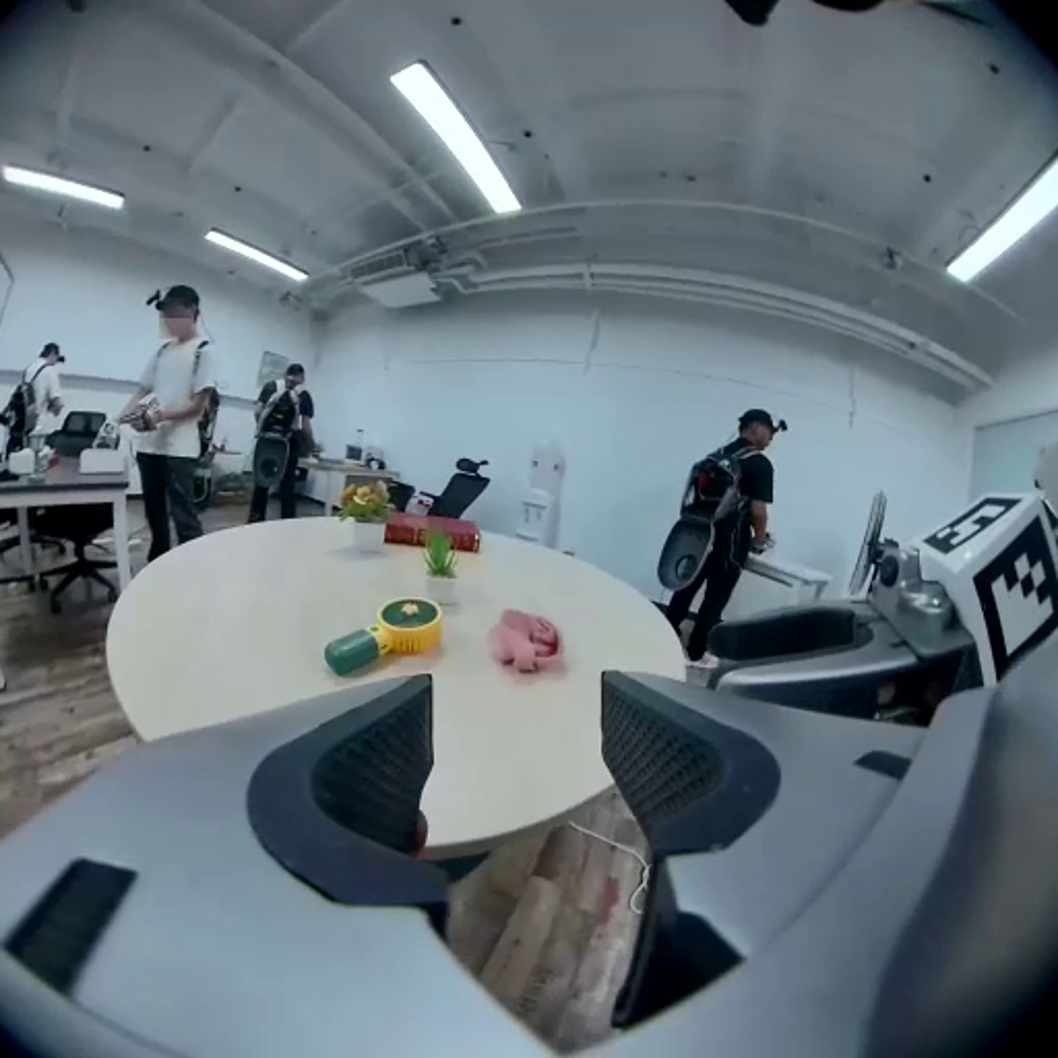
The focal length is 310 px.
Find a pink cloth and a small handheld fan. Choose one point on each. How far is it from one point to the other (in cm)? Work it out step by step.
Pink cloth: at (523, 641), depth ≈ 35.4 cm
Small handheld fan: at (408, 627), depth ≈ 33.9 cm
Offset in the image plane ≈ 13.4 cm
Depth offset = 35.4 − 33.9 = 1.5 cm
Distance = √(offset in the image plane² + depth offset²) = √(13.4² + 1.5²) = 13.5 cm
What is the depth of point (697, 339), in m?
2.416
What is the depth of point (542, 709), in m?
0.294
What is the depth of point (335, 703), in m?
0.067
